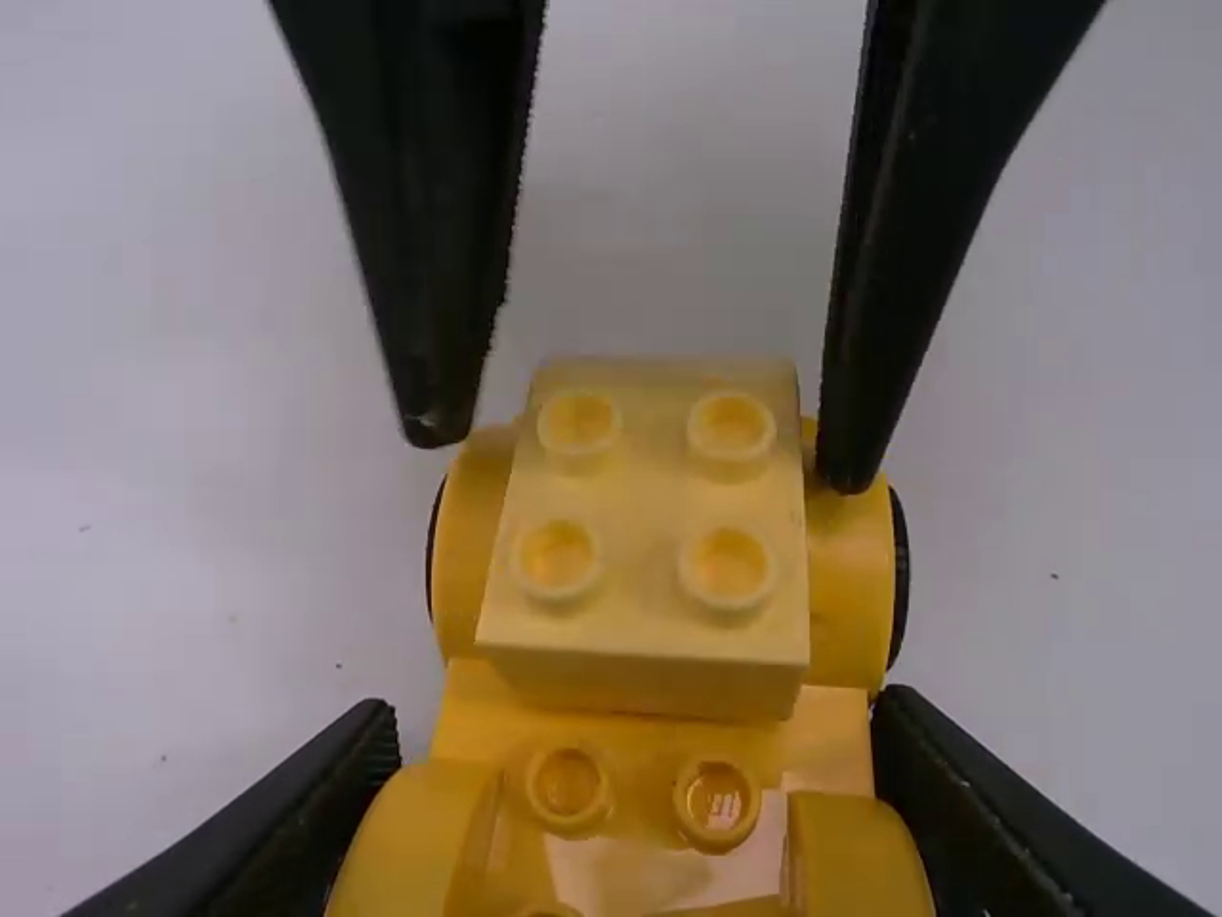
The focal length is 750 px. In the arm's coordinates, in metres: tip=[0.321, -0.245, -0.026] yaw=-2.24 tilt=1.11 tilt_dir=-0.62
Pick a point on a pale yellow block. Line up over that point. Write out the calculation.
Pale yellow block: at (640, 486)
Going straight down, the gripper lands at: (631, 736)
Offset right in the picture ≈ 0.005 m
Offset up in the picture ≈ 0.017 m
Picture right, in the arm's axes = (cos(yaw), sin(yaw)) = (cos(-2.24), sin(-2.24)) = (-0.620, -0.784)
Picture up, in the arm's axes = (-sin(yaw), cos(yaw)) = (0.784, -0.620)
Move = offset right × picture right + offset up × picture up = 0.005 × (-0.620, -0.784) + 0.017 × (0.784, -0.620) = (0.010, -0.014) m
New position = tip + move = (0.321, -0.245) + (0.010, -0.014) = (0.331, -0.259) m
Length of the move = √(0.010² + (-0.014)²) = 0.017 m
Lined up before moving (within 0.02 m)? 0.017 < 0.02, so yes
